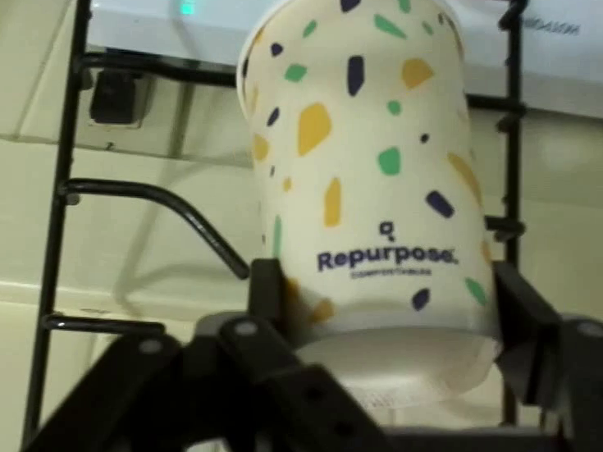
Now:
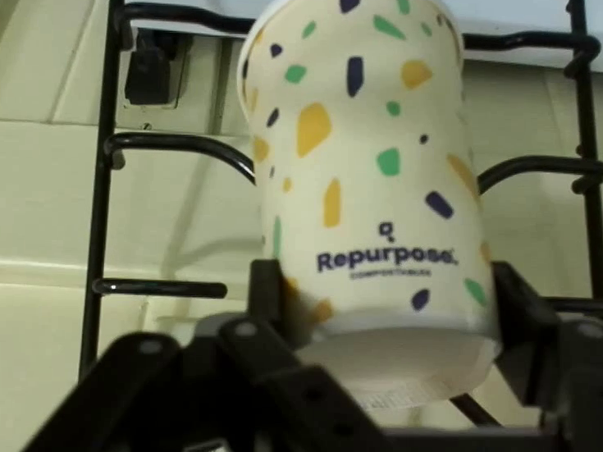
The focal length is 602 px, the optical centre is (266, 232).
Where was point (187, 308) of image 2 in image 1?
hidden
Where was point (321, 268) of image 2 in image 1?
moved
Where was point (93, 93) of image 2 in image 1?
[60, 108]
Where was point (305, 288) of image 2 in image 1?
moved
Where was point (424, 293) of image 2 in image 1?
moved
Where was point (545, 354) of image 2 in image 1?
on the gripper
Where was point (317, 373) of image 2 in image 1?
on the gripper
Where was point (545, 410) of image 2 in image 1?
on the gripper
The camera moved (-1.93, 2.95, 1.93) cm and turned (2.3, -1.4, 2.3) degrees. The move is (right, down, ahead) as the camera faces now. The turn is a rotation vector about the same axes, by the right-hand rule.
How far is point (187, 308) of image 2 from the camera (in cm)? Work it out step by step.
Same point in image 1: hidden, so can't triangulate
Depth ≈ 31.4 cm
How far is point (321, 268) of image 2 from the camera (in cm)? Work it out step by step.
Same point in image 1: it moved, so can't triangulate
Depth ≈ 14.7 cm
